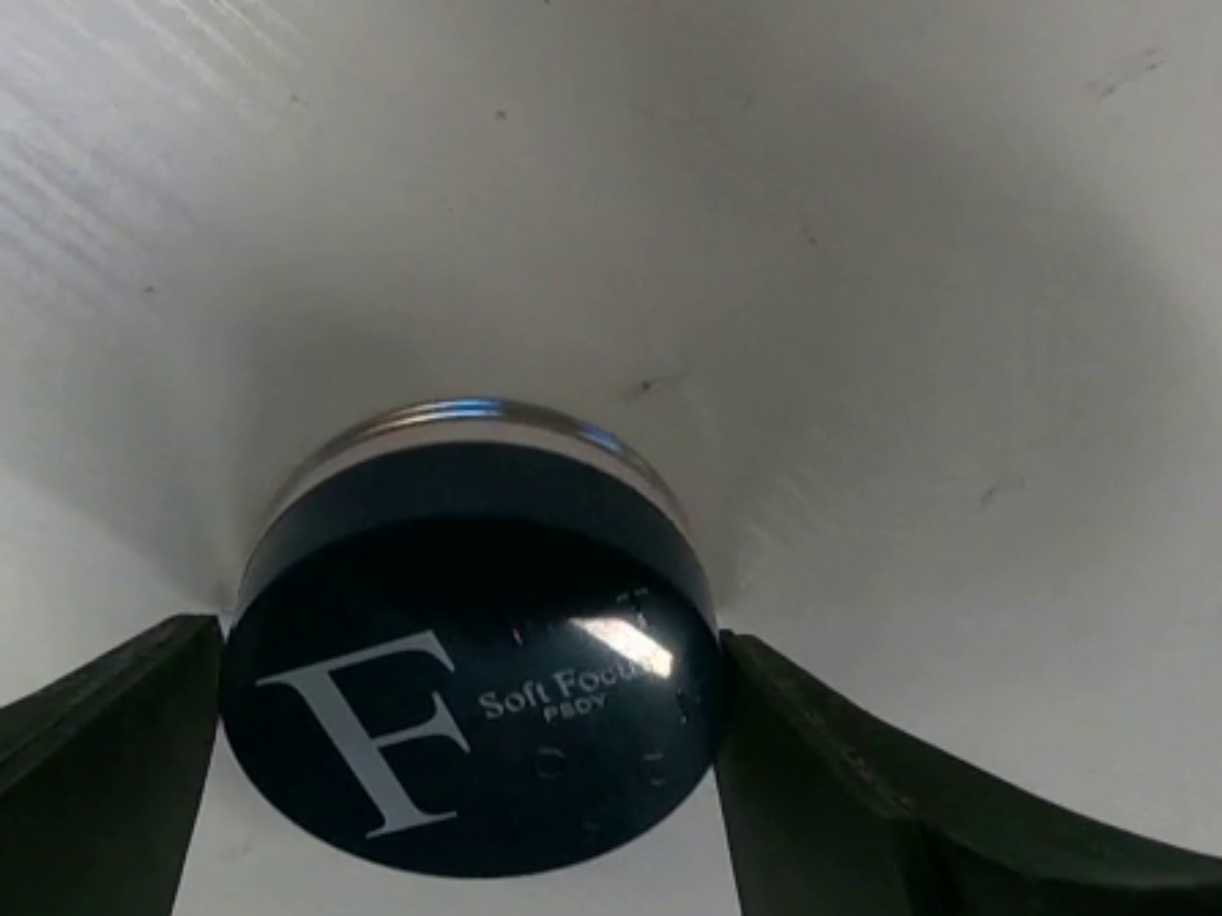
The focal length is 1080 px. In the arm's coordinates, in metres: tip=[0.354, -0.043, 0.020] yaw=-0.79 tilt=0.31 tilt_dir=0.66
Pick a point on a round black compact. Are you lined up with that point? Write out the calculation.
Round black compact: at (468, 695)
Spot straight below the gripper: (456, 649)
Offset right in the picture ≈ 0.001 m
Offset up in the picture ≈ 0.008 m (measured parallel to the ground, though from here the point appears below the landing spot)
Picture right, in the arm's axes = (cos(yaw), sin(yaw)) = (cos(-0.79), sin(-0.79)) = (0.704, -0.710)
Picture up, in the arm's axes = (-sin(yaw), cos(yaw)) = (0.710, 0.704)
Move = offset right * picture right + offset up * picture up = 0.001 * (0.704, -0.710) + 0.008 * (0.710, 0.704) = (0.006, 0.005) m
Goal = tip + move = (0.354, -0.043) + (0.006, 0.005) = (0.360, -0.038) m
Distance to move = sqrt(0.006^2 + 0.005^2) = 0.008 m
Lined up (within 0.02 m)? 0.008 < 0.02, so yes
